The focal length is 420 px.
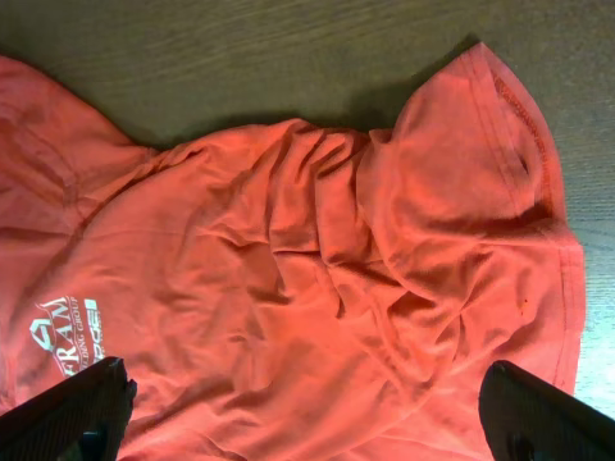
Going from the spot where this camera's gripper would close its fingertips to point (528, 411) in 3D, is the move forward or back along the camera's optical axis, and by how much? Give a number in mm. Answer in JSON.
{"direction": "back", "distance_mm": 18}

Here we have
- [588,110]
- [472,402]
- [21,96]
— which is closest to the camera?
[588,110]

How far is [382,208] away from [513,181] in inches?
3.47

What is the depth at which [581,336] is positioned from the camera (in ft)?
0.98

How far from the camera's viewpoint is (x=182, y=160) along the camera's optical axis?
33.4 centimetres

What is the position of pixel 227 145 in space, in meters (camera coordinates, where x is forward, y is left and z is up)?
(0.321, 0.062, 0.066)

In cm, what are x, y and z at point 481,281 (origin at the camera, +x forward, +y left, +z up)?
(29.5, -12.3, -3.6)

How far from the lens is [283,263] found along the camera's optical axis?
325 millimetres

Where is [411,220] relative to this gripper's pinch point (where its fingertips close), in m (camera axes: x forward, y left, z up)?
(0.191, -0.072, 0.041)

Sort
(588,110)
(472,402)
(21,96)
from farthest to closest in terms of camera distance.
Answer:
(21,96) → (472,402) → (588,110)

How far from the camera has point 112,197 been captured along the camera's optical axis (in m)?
0.36

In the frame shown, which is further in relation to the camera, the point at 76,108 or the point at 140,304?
the point at 140,304

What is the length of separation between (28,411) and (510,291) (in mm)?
299

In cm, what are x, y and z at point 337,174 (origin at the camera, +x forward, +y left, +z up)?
(29.2, -2.1, 3.9)

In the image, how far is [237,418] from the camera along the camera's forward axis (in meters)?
0.40

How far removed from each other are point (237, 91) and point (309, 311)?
0.600 ft

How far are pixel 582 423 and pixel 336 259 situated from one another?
0.809 ft

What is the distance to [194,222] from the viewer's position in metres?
0.35

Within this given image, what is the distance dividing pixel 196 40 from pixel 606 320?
14.44 inches

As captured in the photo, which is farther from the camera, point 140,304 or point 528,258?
point 140,304

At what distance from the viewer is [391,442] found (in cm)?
36.4

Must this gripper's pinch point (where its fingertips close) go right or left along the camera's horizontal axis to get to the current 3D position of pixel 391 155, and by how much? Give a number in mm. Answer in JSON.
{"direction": "right", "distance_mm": 55}

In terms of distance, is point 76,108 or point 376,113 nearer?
point 376,113

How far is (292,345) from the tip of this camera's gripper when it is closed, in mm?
273

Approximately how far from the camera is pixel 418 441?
1.170ft

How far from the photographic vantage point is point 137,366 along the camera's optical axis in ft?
1.37

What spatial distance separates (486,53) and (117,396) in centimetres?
27.8
